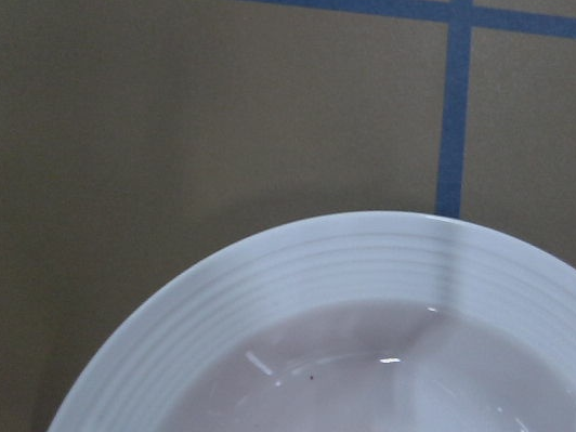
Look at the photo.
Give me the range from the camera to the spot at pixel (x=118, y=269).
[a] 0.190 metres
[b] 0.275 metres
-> a
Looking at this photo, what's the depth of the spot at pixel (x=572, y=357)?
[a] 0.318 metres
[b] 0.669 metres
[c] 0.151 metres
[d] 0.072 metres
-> c
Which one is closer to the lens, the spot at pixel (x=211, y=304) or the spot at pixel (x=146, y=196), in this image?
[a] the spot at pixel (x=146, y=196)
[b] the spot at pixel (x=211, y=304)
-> b
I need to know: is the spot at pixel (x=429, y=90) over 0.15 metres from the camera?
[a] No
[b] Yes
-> b
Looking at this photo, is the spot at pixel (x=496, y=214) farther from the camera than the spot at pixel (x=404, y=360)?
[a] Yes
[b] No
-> a
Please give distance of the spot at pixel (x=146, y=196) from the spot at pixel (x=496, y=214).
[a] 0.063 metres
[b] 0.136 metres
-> b
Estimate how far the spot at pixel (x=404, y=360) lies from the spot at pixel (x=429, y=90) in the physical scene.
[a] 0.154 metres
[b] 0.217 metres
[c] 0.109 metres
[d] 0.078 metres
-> c
